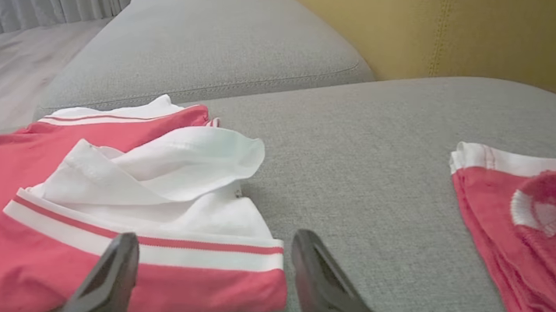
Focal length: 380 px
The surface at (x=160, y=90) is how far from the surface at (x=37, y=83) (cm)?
162.7 cm
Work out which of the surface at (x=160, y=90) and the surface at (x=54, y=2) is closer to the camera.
the surface at (x=160, y=90)
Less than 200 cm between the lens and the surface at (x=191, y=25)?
yes
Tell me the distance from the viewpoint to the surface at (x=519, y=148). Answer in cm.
29.8 cm
